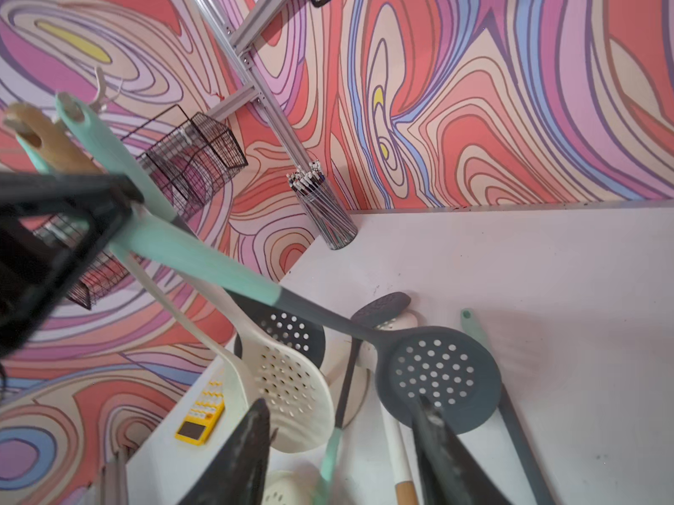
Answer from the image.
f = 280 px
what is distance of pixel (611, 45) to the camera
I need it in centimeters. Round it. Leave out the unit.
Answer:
32
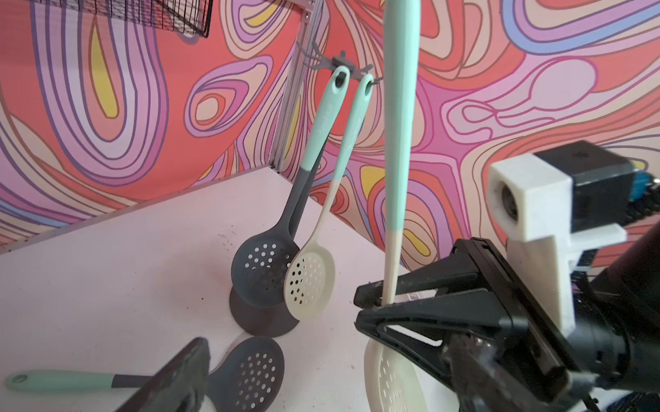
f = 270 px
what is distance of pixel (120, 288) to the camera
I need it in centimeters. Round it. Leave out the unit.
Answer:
44
